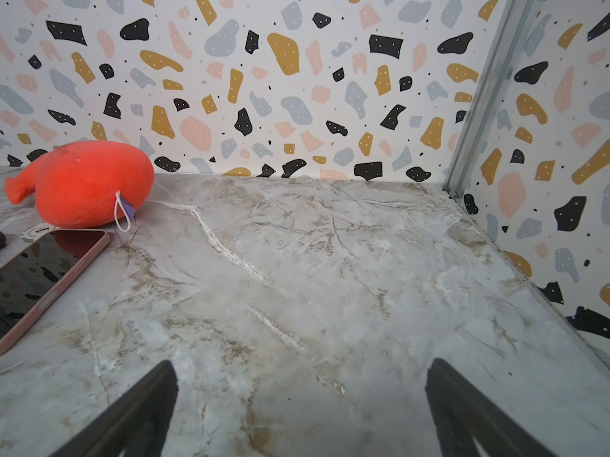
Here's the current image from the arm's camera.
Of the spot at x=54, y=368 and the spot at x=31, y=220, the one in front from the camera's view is the spot at x=54, y=368.
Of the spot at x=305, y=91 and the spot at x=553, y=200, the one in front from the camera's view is the spot at x=553, y=200.
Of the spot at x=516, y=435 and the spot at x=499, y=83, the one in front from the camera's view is the spot at x=516, y=435.
